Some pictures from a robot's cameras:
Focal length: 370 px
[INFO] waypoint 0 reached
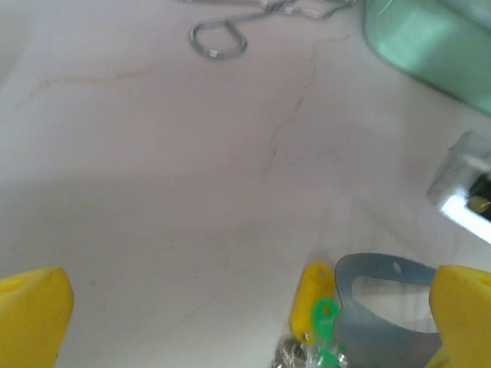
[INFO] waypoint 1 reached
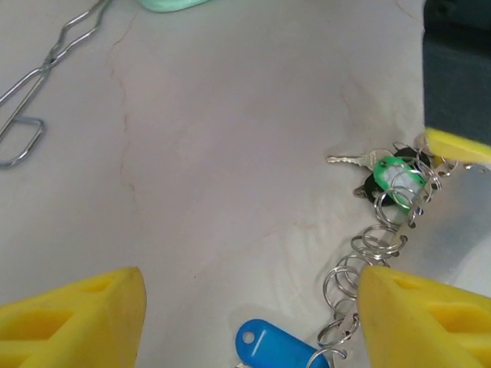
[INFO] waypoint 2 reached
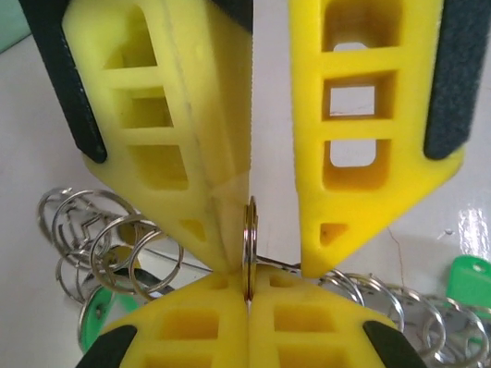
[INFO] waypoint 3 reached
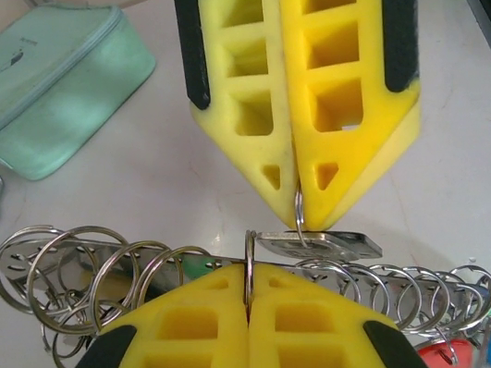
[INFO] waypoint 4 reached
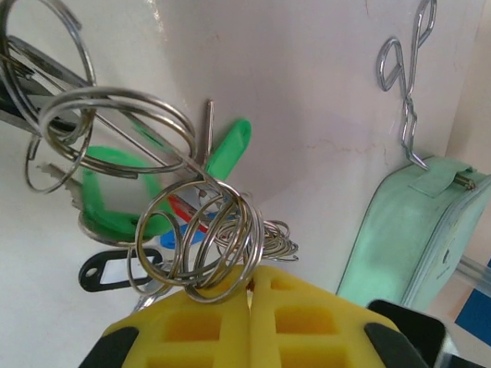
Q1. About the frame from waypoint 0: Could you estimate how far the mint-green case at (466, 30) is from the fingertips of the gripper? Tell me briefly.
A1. It's 13.3in.

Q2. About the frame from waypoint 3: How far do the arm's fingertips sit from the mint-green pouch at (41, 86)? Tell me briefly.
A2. About 14.5in from the mint-green pouch at (41, 86).

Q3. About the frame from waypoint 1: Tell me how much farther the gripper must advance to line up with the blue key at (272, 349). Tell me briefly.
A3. 1.9in from the fingertips.

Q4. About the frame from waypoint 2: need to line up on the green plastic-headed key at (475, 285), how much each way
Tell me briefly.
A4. That's 4.0in right and 2.1in down.

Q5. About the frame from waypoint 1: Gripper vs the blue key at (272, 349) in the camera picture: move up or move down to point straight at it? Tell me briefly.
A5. The gripper should go down.

